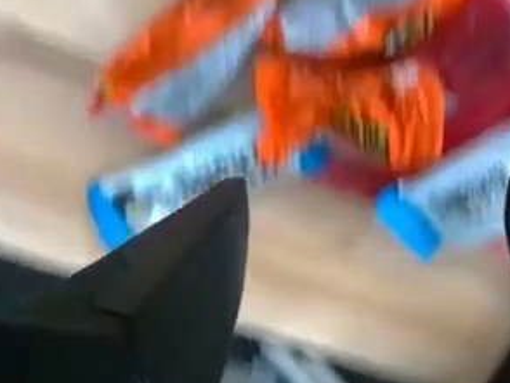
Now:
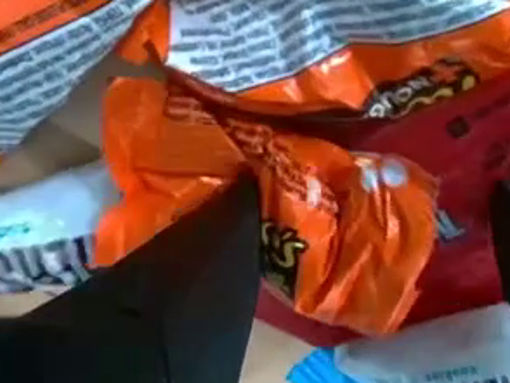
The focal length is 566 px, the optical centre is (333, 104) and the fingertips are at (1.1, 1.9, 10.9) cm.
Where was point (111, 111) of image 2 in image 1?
[259, 77]
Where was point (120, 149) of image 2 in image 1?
[264, 97]
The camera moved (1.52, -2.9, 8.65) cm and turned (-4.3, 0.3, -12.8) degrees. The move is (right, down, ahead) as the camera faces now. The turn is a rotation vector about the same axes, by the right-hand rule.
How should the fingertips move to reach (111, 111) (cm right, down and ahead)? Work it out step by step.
Same point in image 1: (259, 77)
Lens distortion: small
With the camera's turn undone = (259, 77) rotated by (4.3, -0.3, 12.8) degrees = (268, 18)
Disparity in x = 268 - 111 = 157 px
Pixels from centre = 268 - 333 = -65 px
Depth = (focal length * move right - pixels from centre * move ahead) / disparity = (566 * 1.52 - (-65) * 8.65) / 157 = (860.32 - (-562.25)) / 157 = 1422.57 / 157 = 9.1 cm
Right of the camera = (x - centre x) * depth / focal length = (111 - 333) * 9.1 / 566 = -3.6 cm
Down from the camera = (y - centre y) * depth / focal length = (111 - 104) * 9.1 / 566 = 0.1 cm
From the fingertips = (right, down, depth) - fingertips = (-3.6, 0.1, 9.1) - (1.1, 1.9, 10.9) = (-4.7, -1.8, -1.8) cm
Between the fingers? no
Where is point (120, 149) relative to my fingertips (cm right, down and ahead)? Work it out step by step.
Same point in image 1: (264, 97)
Lens distortion: small
With the camera's turn undone = (264, 97) rotated by (4.3, -0.3, 12.8) degrees = (269, 39)
Disparity in x = 269 - 120 = 149 px
Pixels from centre = 269 - 333 = -64 px
Depth = (focal length * move right - pixels from centre * move ahead) / disparity = (566 * 1.52 - (-64) * 8.65) / 149 = (860.32 - (-553.6)) / 149 = 1413.92 / 149 = 9.5 cm
Right of the camera = (x - centre x) * depth / focal length = (120 - 333) * 9.5 / 566 = -3.6 cm
Down from the camera = (y - centre y) * depth / focal length = (149 - 104) * 9.5 / 566 = 0.8 cm
From the fingertips = (right, down, depth) - fingertips = (-3.6, 0.8, 9.5) - (1.1, 1.9, 10.9) = (-4.7, -1.1, -1.4) cm
Between the fingers? maybe
